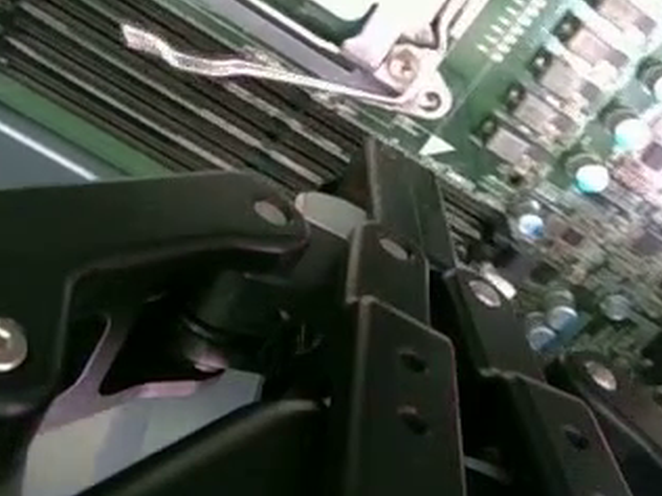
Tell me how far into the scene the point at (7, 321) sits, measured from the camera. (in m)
about 0.077 meters
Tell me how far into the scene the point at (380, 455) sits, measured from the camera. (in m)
about 0.078 meters
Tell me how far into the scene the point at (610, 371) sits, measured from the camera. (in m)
about 0.127 meters
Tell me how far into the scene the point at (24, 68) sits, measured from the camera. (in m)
about 0.210 meters
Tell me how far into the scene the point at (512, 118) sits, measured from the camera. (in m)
about 0.215 meters
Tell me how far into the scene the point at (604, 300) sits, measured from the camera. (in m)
about 0.244 meters
